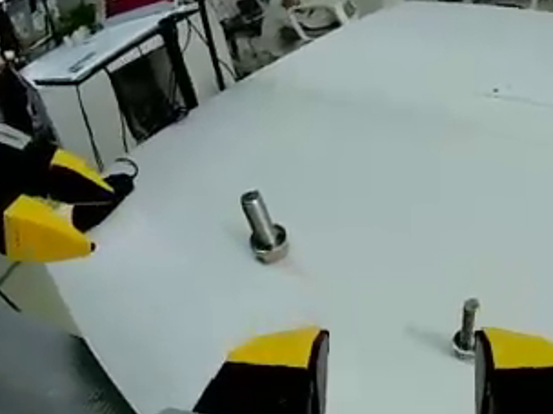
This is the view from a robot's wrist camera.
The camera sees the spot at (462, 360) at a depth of 22.5 cm.
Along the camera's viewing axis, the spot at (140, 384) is 28.7 cm out.
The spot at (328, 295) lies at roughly 30.8 cm from the camera.
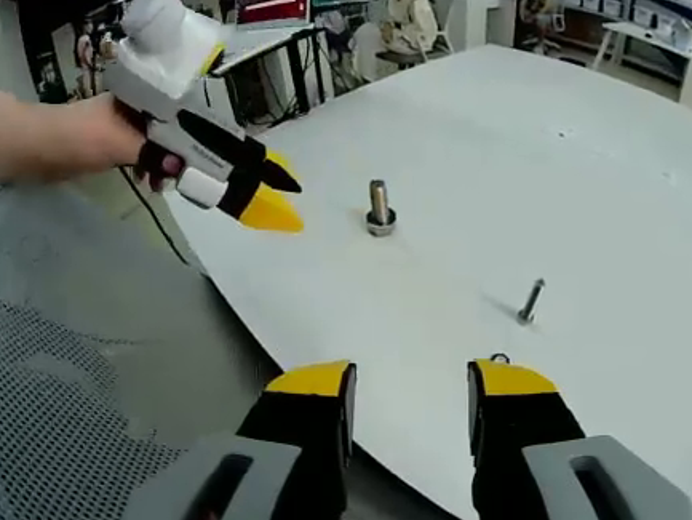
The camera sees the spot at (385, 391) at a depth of 27.5 cm.
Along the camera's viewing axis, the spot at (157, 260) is 45.2 cm out.
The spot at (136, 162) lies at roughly 19.3 cm from the camera.
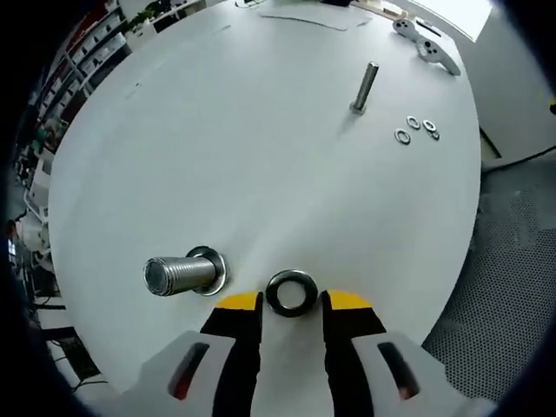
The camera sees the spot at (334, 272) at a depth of 12.7 cm.
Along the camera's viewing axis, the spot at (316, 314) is 12.0 cm out.
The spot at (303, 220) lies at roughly 13.7 cm from the camera.
